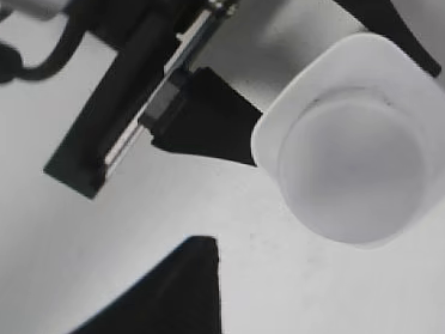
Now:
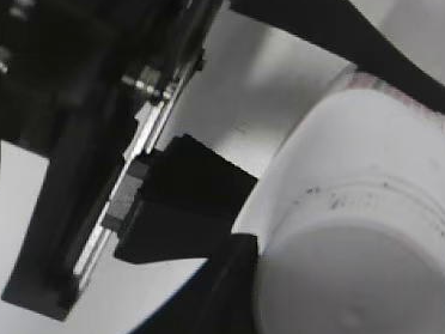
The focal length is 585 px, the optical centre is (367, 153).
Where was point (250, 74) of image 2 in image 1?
[260, 38]
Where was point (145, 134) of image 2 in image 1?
[186, 53]
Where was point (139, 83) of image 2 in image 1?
out of view
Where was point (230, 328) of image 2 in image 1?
on the gripper
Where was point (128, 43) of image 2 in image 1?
out of view
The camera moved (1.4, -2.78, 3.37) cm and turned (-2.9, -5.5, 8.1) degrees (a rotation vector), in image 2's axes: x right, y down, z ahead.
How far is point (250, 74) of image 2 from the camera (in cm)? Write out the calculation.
In image 1: (260, 38)
Lens distortion: small
With the camera's turn undone = (260, 38) rotated by (2.9, 5.5, -8.1) degrees = (299, 21)
Disparity in y = 21 - 74 = -53 px
Pixels from centre = 21 - 153 = -132 px
Depth = (focal length * move down - pixels from centre * move ahead) / disparity = (585 * (-2.78) - (-132) * 3.37) / (-53) = (-1626.3 - (-444.84)) / (-53) = -1181.46 / (-53) = 22.3 cm
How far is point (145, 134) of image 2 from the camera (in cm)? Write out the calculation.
In image 1: (186, 53)
Lens distortion: small
With the camera's turn undone = (186, 53) rotated by (2.9, 5.5, -8.1) degrees = (230, 48)
Disparity in y = 48 - 134 = -86 px
Pixels from centre = 48 - 153 = -105 px
Depth = (focal length * move down - pixels from centre * move ahead) / disparity = (585 * (-2.78) - (-105) * 3.37) / (-86) = (-1626.3 - (-353.85)) / (-86) = -1272.45 / (-86) = 14.8 cm
